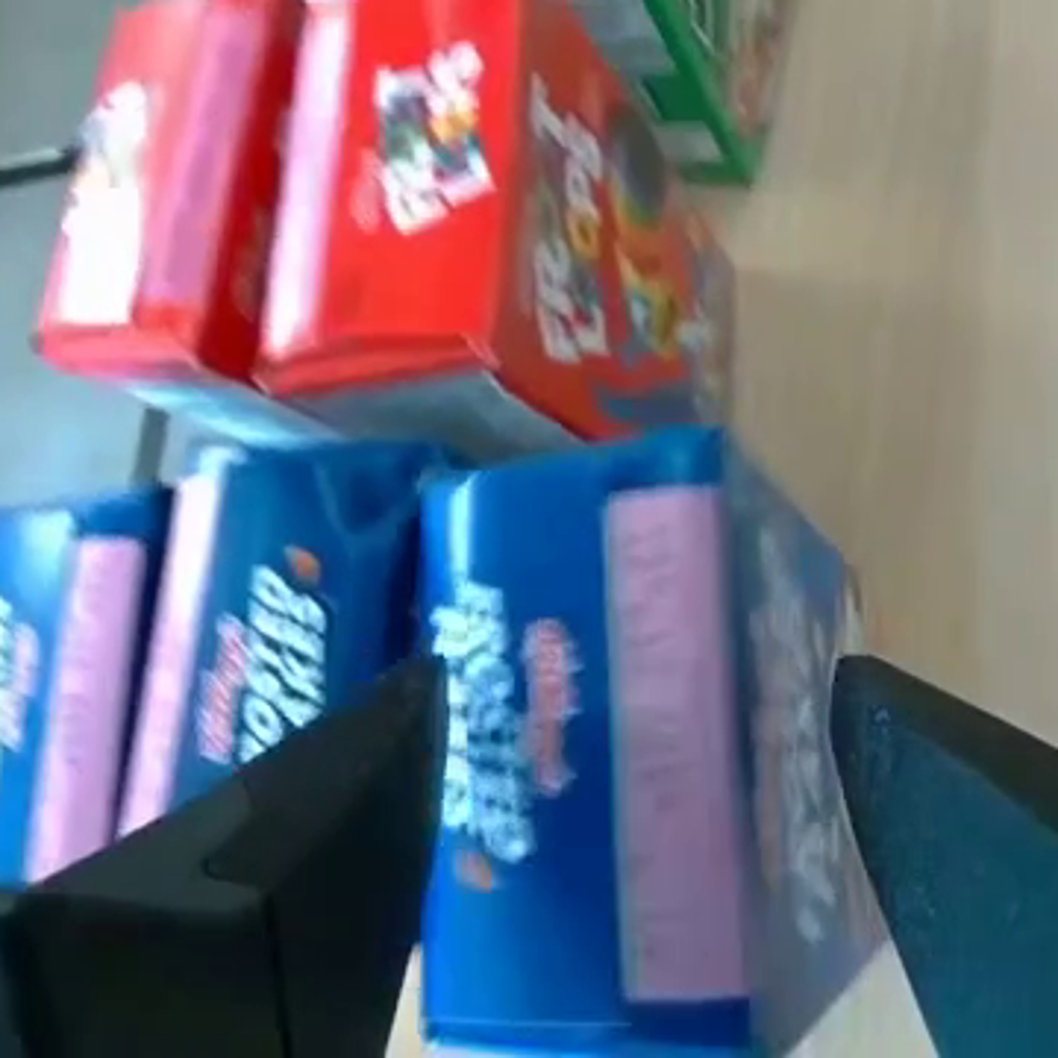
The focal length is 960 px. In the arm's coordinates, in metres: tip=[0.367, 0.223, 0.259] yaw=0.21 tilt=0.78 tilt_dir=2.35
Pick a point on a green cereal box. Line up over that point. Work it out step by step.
Green cereal box: pixel (695, 48)
Spot straight below the gripper: (656, 703)
Gap right in the picture ≈ -0.014 m (measured in the arm's xy plane; from this camera angle, the point appears right of the landing spot)
Gap up in the picture ≈ 0.152 m
Picture right, in the arm's axes = (cos(yaw), sin(yaw)) = (cos(0.21), sin(0.21)) = (0.978, 0.208)
Picture up, in the arm's axes = (-sin(yaw), cos(yaw)) = (-0.208, 0.978)
Move = gap right × picture right + gap up × picture up = -0.014 × (0.978, 0.208) + 0.152 × (-0.208, 0.978) = (-0.045, 0.146) m
Goal = tip + move = (0.367, 0.223) + (-0.045, 0.146) = (0.322, 0.369) m
Length of the move = √((-0.045)² + 0.146²) = 0.153 m
Lined up before moving (within 0.02 m)? 0.153 ≥ 0.02, so no
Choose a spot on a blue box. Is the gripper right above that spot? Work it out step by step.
Blue box: pixel (656, 921)
Spot straight below the gripper: (656, 703)
Gap right in the picture ≈ 0.000 m
Gap up in the picture ≈ -0.024 m
Picture right, in the arm's axes = (cos(yaw), sin(yaw)) = (cos(0.21), sin(0.21)) = (0.978, 0.208)
Picture up, in the arm's axes = (-sin(yaw), cos(yaw)) = (-0.208, 0.978)
Move = gap right × picture right + gap up × picture up = 0.000 × (0.978, 0.208) + (-0.024) × (-0.208, 0.978) = (0.005, -0.023) m
Goal = tip + move = (0.367, 0.223) + (0.005, -0.023) = (0.372, 0.200) m
Length of the move = √(0.005² + (-0.023)²) = 0.024 m
Lined up (within 0.02 m)? 0.024 ≥ 0.02, so no
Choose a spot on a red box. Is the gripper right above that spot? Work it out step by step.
Red box: pixel (498, 321)
Spot straight below the gripper: (656, 703)
Gap right in the picture ≈ -0.022 m
Gap up in the picture ≈ 0.054 m
Picture right, in the arm's axes = (cos(yaw), sin(yaw)) = (cos(0.21), sin(0.21)) = (0.978, 0.208)
Picture up, in the arm's axes = (-sin(yaw), cos(yaw)) = (-0.208, 0.978)
Move = gap right × picture right + gap up × picture up = -0.022 × (0.978, 0.208) + 0.054 × (-0.208, 0.978) = (-0.033, 0.048) m
Goal = tip + move = (0.367, 0.223) + (-0.033, 0.048) = (0.334, 0.271) m
Length of the move = √((-0.033)² + 0.048²) = 0.058 m
Lined up (within 0.02 m)? 0.058 ≥ 0.02, so no
